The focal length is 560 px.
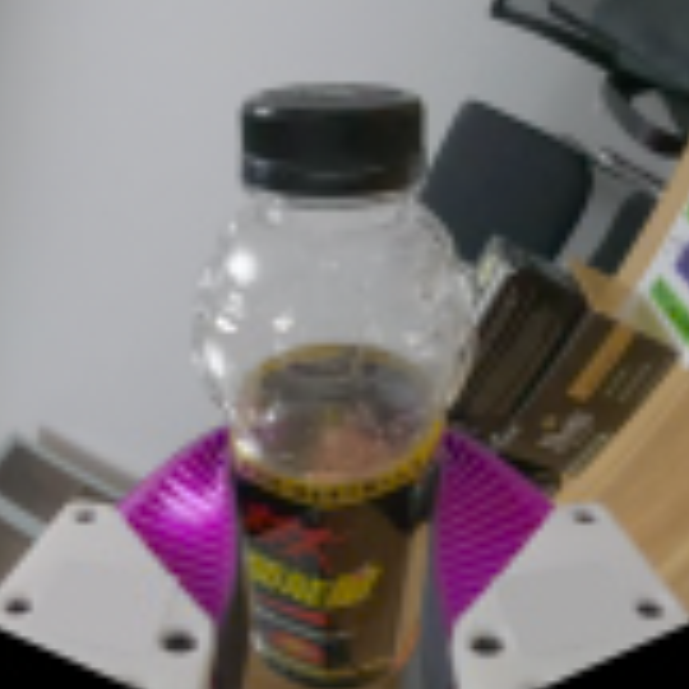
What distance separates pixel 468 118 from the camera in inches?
48.69

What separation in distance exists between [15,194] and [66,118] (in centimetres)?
38.8

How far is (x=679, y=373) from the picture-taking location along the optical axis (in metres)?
0.380

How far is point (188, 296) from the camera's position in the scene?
1.866 meters

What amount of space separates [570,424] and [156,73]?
1584 mm

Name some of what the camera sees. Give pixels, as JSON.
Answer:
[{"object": "clear plastic bottle", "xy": [328, 366]}, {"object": "black cap", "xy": [334, 143]}]

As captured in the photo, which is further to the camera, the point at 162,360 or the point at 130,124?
the point at 162,360

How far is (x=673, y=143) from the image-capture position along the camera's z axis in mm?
786

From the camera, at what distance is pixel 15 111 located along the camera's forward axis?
1589 millimetres

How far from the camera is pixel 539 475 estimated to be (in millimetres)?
489

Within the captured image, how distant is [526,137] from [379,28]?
552mm

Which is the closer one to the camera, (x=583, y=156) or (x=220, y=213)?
(x=583, y=156)

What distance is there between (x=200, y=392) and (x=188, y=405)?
9.3cm

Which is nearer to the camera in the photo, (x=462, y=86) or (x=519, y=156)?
(x=519, y=156)

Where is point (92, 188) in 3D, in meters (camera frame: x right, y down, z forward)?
(-0.860, -0.494, 1.702)

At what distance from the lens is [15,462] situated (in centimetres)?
205.9

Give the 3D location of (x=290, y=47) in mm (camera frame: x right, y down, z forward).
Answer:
(-159, -841, 1431)

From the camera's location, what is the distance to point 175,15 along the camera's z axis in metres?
1.402
